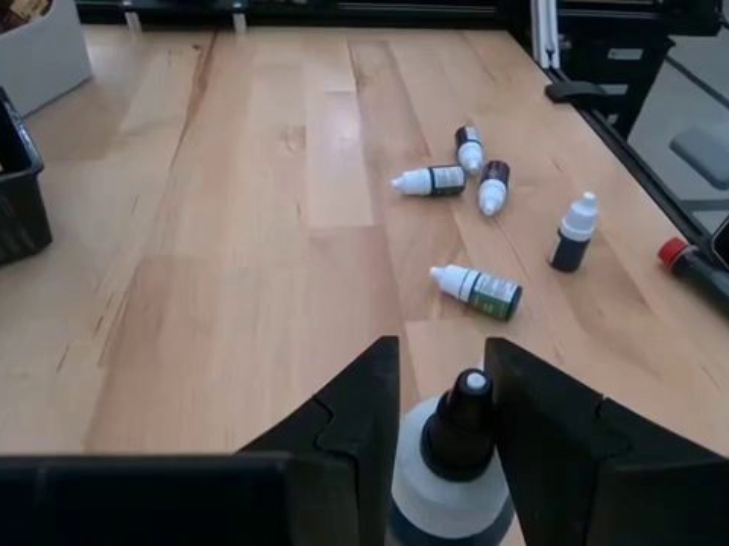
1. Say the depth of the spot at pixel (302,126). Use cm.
Roughly 39.5 cm.
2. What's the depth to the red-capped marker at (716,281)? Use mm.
About 257 mm.
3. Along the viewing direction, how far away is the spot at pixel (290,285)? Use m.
Estimated at 0.270 m.
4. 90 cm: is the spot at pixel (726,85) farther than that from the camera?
Yep.
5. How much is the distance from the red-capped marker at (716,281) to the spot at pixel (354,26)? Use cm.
46.8 cm
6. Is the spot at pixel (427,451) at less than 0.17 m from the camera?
Yep.
